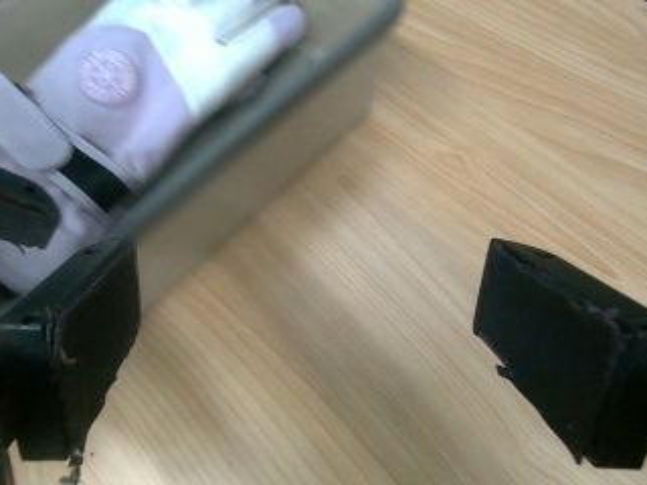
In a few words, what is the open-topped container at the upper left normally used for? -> Holding or storing items
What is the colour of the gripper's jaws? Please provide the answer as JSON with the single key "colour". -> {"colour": "black"}
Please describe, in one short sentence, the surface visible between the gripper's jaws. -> It is a light-coloured surface with a wood-grain pattern.
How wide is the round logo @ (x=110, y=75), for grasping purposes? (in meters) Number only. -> 0.029
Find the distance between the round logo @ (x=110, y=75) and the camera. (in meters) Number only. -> 0.222
